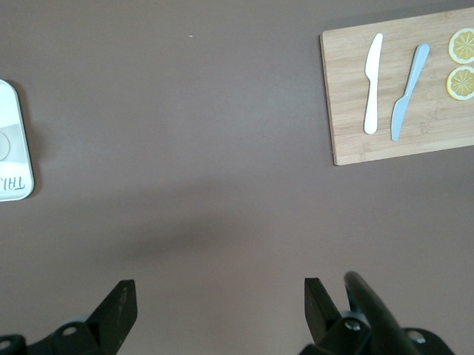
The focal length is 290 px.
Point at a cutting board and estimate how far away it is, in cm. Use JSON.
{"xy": [348, 103], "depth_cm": 51.3}
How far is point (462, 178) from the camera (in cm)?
54.7
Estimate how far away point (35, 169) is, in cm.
53.4
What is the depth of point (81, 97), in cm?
51.8
